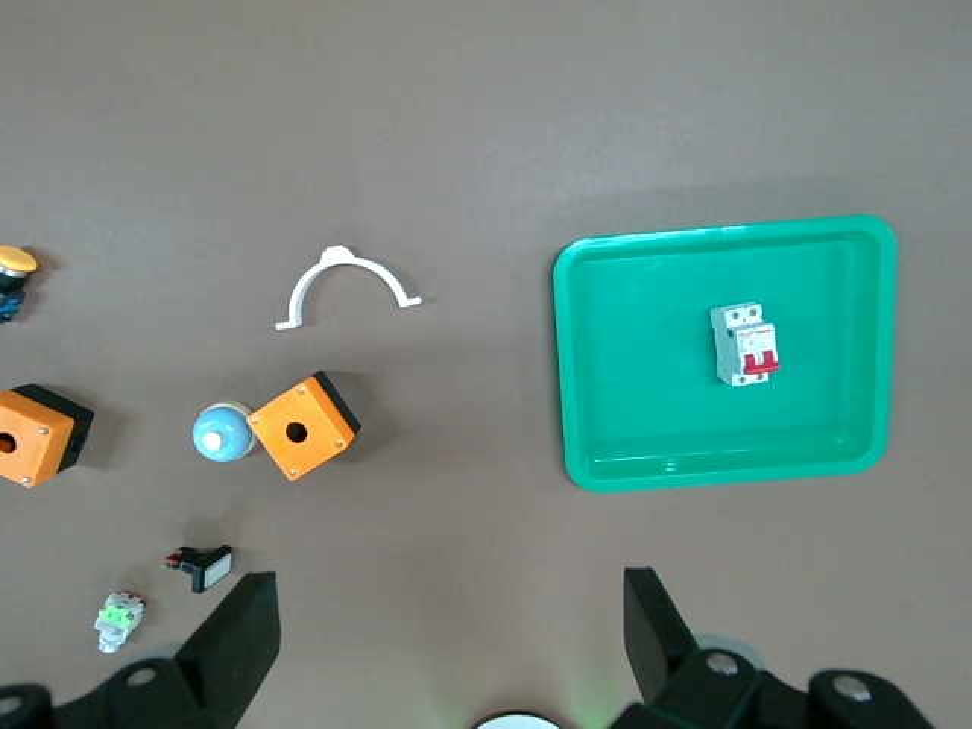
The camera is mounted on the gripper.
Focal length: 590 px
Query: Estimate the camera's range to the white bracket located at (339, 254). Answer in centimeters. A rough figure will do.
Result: 60 cm.
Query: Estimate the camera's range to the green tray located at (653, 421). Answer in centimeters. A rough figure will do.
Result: 63 cm.
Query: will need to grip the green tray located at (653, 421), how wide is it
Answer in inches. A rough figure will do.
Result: 13 in.
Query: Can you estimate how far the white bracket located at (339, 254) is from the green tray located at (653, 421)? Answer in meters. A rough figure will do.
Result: 0.37 m.
